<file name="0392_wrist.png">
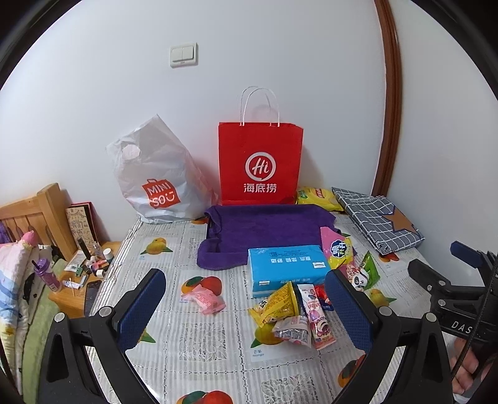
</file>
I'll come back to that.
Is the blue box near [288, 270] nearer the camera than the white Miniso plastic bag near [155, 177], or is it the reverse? The blue box.
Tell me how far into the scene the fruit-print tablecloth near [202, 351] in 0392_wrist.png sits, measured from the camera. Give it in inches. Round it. 10 inches.
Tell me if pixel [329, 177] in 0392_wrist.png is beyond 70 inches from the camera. No.
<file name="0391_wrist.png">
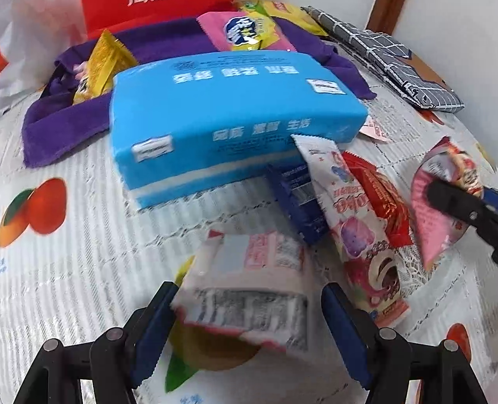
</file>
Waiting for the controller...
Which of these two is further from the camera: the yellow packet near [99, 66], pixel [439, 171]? The yellow packet near [99, 66].
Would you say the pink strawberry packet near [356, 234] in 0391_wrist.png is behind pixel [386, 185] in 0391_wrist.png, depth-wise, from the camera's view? No.
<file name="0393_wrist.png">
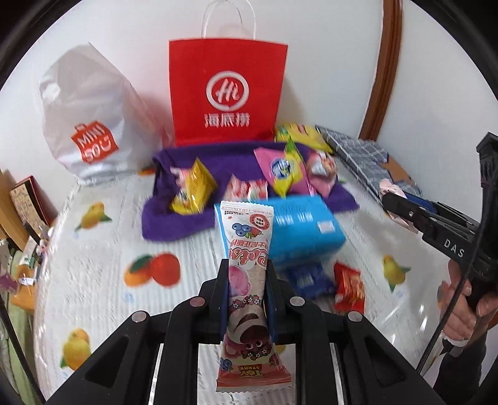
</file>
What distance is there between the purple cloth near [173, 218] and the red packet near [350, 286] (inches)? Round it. 10 inches.
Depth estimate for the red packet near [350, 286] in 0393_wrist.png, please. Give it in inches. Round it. 8 inches.
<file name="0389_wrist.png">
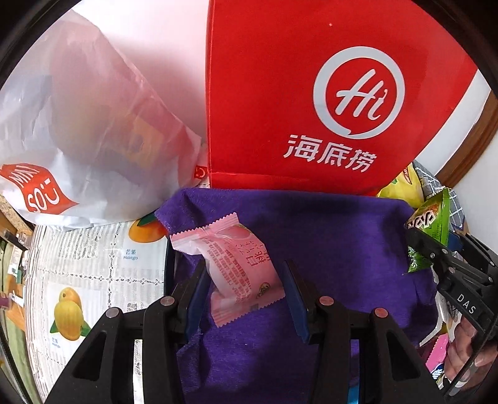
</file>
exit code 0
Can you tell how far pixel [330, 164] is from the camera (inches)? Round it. 7 inches.
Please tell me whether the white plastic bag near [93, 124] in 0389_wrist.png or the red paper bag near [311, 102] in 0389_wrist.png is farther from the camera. The red paper bag.
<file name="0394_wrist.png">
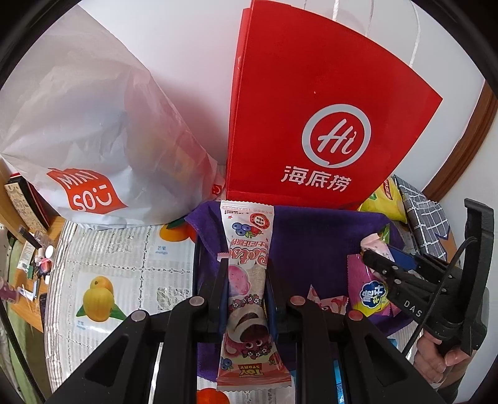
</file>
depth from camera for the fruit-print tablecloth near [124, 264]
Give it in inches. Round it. 8 inches.
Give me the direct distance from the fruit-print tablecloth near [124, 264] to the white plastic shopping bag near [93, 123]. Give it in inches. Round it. 7 inches.
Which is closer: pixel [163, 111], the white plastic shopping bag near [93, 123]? The white plastic shopping bag near [93, 123].
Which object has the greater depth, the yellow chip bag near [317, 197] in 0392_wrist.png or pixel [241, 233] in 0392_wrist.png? The yellow chip bag near [317, 197] in 0392_wrist.png.
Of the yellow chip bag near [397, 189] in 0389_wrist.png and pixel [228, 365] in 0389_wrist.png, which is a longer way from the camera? The yellow chip bag near [397, 189] in 0389_wrist.png.
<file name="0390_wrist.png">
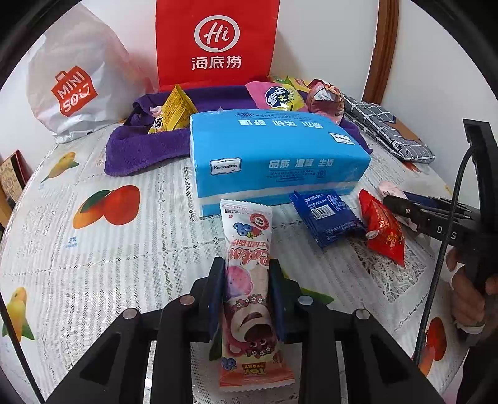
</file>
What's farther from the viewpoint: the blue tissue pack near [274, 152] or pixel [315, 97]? Pixel [315, 97].
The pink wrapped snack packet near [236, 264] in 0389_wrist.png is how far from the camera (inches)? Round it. 4 inches.
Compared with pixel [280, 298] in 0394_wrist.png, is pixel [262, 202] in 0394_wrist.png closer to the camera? No.
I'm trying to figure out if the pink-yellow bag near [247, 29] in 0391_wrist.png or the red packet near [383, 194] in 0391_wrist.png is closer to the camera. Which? The red packet.
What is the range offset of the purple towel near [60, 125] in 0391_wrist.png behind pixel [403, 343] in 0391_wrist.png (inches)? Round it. 3 inches.
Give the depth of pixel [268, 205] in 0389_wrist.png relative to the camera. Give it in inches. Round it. 8 inches.
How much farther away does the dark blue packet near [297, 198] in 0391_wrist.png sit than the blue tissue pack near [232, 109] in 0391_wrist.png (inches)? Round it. 1 inch.
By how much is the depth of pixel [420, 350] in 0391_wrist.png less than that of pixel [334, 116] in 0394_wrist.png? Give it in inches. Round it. 4 inches.
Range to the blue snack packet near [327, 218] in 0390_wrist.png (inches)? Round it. 6 inches.
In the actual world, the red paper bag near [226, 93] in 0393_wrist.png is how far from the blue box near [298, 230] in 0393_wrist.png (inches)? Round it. 12 inches.
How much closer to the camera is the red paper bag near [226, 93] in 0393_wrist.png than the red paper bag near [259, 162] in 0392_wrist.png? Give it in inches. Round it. 7 inches.
